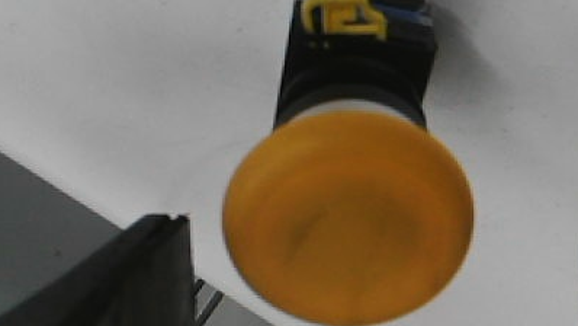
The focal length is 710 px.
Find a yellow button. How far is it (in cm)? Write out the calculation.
Pixel: (347, 208)
Endpoints: (224, 218), (472, 218)
Apparent span = 472 - 224 = 248 px
Real span ~ 3.8 cm
Distance from the camera = focal length * real span / apparent span = 710 * 3.8 / 248 = 10.9 cm
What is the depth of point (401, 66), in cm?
13.9
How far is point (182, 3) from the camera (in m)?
0.169
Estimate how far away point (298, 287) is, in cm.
11.2
